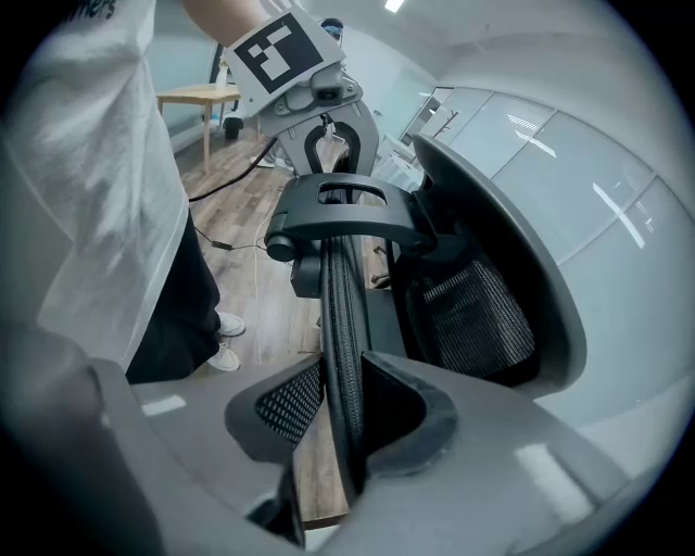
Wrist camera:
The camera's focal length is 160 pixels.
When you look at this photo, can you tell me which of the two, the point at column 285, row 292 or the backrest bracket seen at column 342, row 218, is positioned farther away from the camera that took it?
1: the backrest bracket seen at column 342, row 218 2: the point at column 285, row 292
2

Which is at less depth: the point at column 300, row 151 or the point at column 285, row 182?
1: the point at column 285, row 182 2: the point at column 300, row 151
2

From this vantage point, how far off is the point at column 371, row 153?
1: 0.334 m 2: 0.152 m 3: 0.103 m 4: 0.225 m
2

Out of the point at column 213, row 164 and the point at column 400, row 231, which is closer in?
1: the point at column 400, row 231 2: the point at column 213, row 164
1

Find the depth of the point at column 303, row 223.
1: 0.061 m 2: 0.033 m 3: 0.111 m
3

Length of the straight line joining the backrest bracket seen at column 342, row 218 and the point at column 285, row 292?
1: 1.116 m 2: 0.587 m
1

